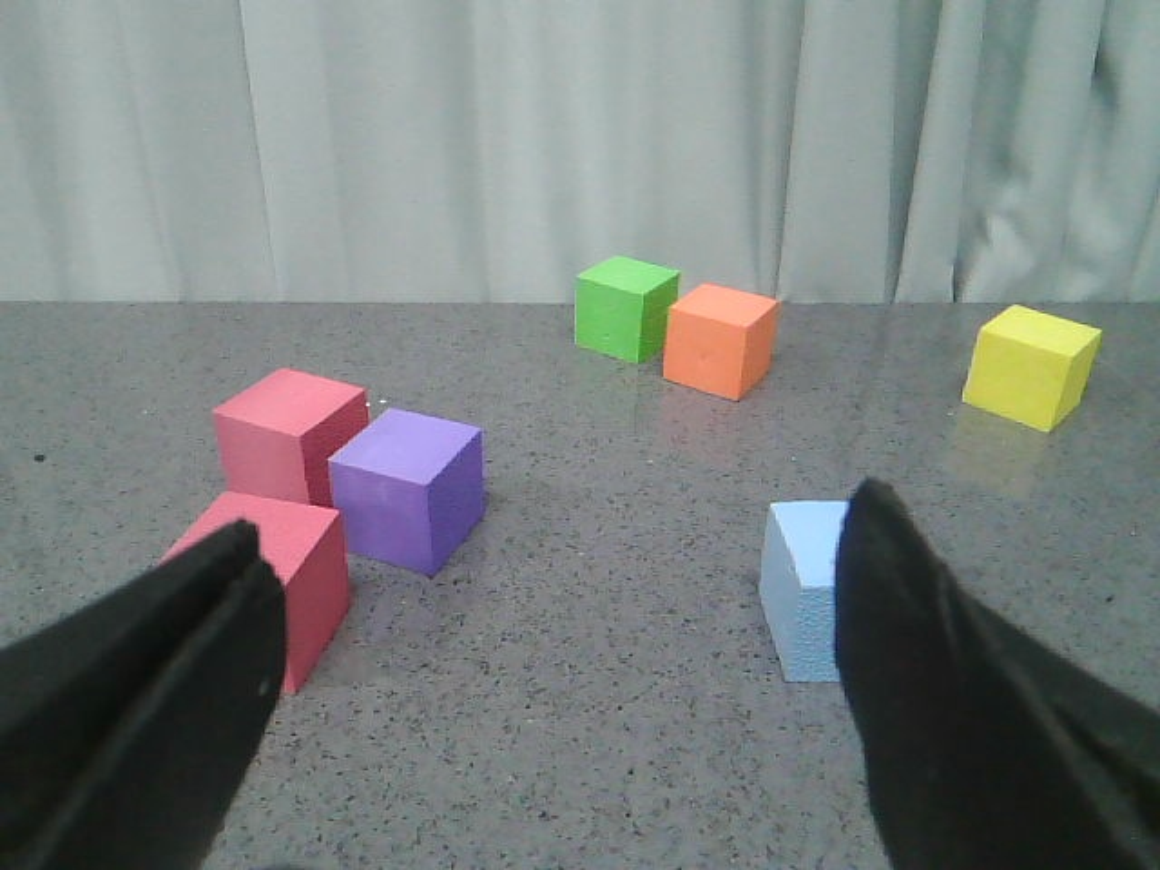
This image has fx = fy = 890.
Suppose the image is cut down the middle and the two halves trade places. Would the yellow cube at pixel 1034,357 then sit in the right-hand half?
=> no
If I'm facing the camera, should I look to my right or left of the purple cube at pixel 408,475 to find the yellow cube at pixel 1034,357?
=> left
